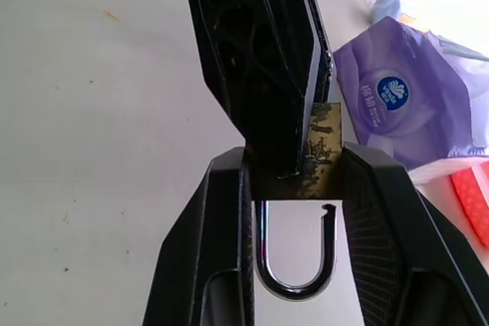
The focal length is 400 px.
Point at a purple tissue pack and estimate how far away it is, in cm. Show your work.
Position in the image: (406, 97)
Endpoints: (352, 122), (460, 78)
Apparent span = sqrt((460 - 352)^2 + (122 - 78)^2) = 117 px
Physical span ≈ 7.4 cm
Depth = focal length * physical span / apparent span = 400 * 7.4 / 117 = 25.3 cm
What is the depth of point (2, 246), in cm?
14.6
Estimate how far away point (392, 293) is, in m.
0.063
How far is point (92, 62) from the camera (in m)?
0.200
